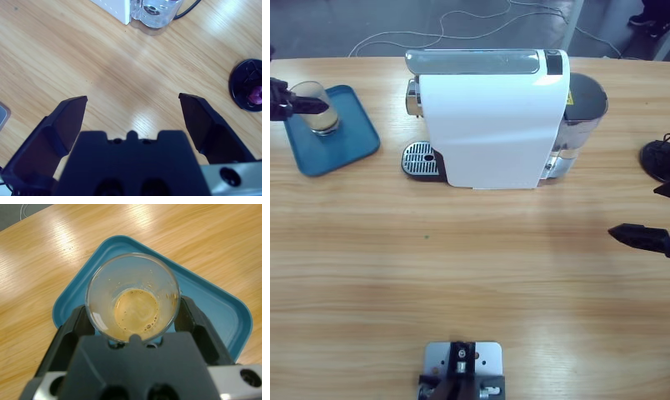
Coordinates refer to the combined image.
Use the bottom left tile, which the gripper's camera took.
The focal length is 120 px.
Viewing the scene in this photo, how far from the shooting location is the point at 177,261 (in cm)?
18.4

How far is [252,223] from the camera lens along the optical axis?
0.19 metres

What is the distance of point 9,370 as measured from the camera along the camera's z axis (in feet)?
0.56

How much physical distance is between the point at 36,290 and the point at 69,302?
0.202 feet

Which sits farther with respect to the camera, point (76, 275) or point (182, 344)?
point (76, 275)

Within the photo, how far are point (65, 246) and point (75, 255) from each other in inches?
0.99

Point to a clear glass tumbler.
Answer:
(133, 297)

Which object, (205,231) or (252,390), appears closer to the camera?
(252,390)

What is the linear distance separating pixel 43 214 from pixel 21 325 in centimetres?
20.0

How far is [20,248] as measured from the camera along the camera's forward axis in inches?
8.10

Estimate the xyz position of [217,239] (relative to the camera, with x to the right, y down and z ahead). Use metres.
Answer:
(0.130, -0.109, 0.185)

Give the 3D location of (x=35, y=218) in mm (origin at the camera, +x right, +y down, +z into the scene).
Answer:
(-180, -168, 214)

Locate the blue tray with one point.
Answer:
(209,300)

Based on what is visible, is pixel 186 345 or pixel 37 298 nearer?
pixel 186 345

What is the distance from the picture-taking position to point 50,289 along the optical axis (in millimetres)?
189

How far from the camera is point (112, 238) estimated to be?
184 mm

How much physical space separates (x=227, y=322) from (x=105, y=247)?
20.6cm

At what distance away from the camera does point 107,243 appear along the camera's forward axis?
0.19 metres

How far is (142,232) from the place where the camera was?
0.20m
